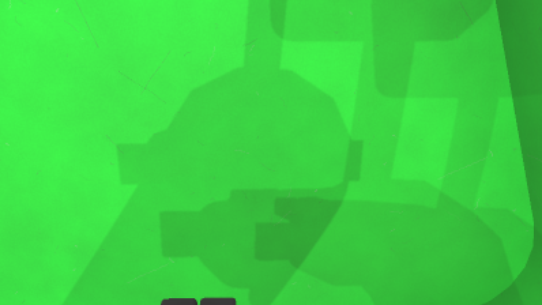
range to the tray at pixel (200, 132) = 19 cm.
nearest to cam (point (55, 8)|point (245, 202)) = Point (55, 8).
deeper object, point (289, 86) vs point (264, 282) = Point (264, 282).
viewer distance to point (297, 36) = 18 cm.
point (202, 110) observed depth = 19 cm.
